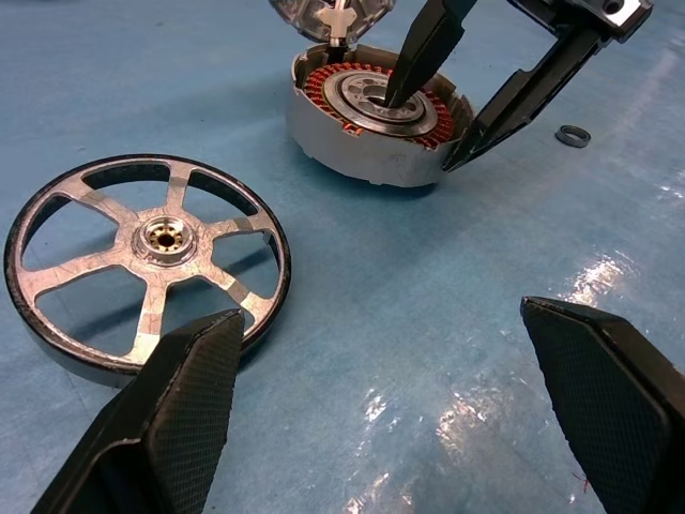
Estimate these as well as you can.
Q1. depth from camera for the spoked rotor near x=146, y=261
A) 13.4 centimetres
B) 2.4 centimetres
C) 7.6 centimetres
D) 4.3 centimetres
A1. A

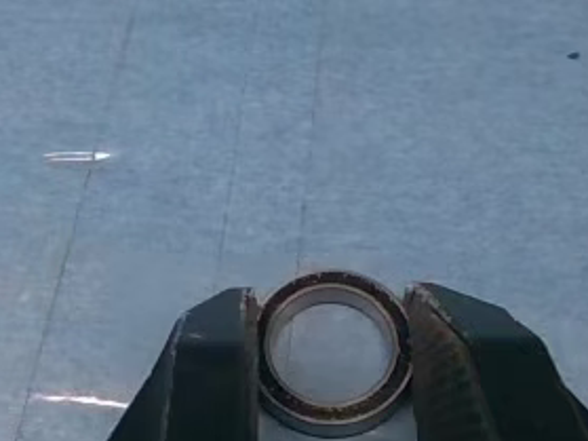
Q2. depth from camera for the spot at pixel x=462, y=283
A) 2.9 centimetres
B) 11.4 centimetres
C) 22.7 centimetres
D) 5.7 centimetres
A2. B

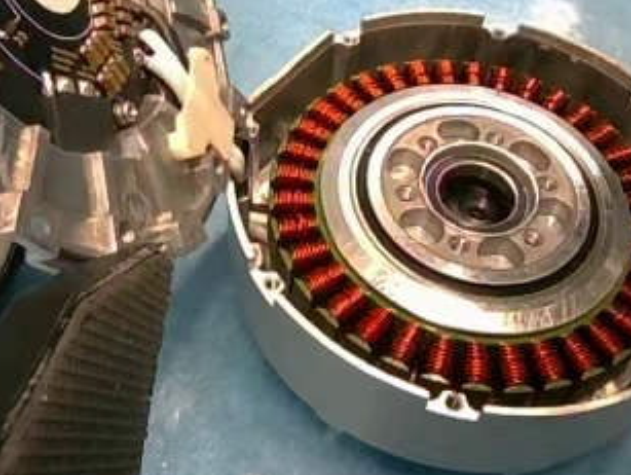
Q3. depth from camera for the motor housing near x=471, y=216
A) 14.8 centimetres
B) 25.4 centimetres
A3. A

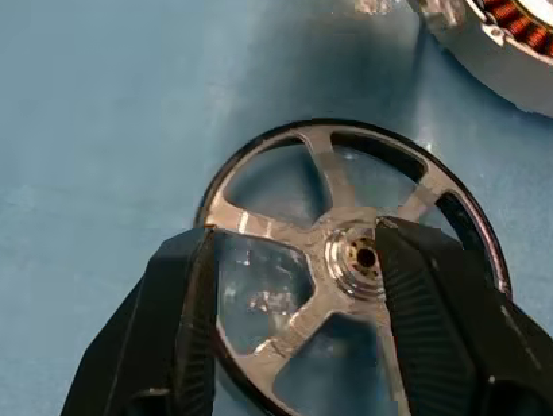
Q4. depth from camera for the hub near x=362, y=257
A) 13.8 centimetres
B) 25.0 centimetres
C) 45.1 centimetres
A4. A

